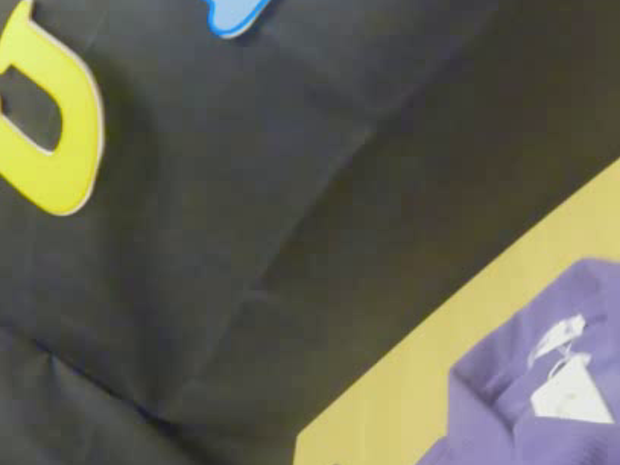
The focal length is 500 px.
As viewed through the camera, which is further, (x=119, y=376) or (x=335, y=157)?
(x=119, y=376)

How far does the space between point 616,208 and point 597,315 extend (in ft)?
0.46

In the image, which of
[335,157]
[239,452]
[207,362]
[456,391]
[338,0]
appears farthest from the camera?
[239,452]

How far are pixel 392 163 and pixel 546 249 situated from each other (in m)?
0.17

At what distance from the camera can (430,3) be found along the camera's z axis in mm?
365

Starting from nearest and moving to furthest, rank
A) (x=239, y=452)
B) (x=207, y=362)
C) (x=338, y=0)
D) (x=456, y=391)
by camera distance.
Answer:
(x=456, y=391), (x=338, y=0), (x=207, y=362), (x=239, y=452)

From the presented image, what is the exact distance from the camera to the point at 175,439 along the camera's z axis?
921mm

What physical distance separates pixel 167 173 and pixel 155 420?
1.995 feet

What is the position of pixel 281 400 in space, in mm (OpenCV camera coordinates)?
(-52, 272, 718)

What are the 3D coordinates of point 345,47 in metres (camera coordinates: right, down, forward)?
(0.013, -0.177, 0.405)

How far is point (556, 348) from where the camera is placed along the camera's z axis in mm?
285

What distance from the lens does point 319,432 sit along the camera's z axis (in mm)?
648

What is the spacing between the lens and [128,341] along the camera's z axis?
28.72 inches

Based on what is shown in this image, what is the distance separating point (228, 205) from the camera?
533 mm

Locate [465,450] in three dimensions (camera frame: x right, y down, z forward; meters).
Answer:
(0.098, 0.163, 0.291)

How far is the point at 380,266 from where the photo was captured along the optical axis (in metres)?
0.52

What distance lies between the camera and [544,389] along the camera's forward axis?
0.28m

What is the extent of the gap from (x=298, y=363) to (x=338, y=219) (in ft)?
0.86

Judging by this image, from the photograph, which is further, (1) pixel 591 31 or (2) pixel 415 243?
(2) pixel 415 243

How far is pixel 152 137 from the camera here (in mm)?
508

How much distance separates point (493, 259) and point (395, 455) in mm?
243

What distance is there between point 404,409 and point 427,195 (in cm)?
23.9

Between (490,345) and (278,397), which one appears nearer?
(490,345)
